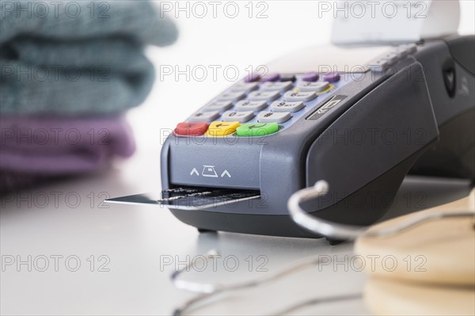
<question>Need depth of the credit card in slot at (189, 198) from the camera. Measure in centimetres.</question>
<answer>About 47 centimetres from the camera.</answer>
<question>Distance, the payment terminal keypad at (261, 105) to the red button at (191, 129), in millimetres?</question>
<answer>36 millimetres</answer>
